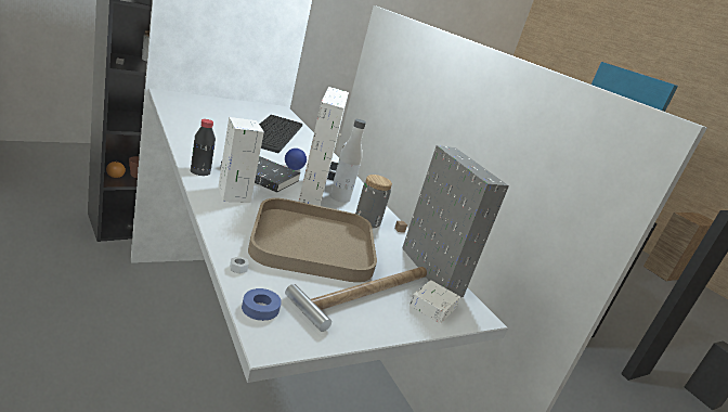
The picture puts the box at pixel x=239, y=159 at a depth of 1169 mm.
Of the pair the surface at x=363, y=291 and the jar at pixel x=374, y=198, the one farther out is the jar at pixel x=374, y=198.
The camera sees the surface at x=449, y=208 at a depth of 1061 mm.
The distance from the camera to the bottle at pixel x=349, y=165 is 1334 mm.
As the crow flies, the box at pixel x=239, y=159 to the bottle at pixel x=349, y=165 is 302 mm.
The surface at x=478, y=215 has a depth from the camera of 986 mm.
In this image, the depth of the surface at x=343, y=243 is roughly 1166 mm.
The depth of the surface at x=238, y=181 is 1195 mm.
